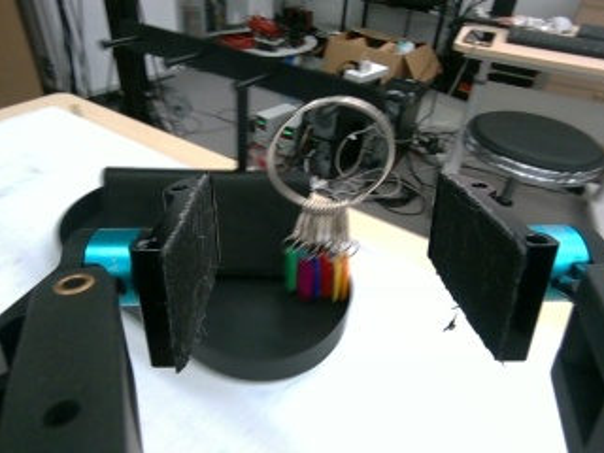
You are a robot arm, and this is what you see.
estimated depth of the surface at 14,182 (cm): 48
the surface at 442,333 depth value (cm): 35
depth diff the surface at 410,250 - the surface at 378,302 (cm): 8
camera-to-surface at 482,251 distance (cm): 9
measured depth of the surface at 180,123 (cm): 207
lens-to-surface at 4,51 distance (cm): 161
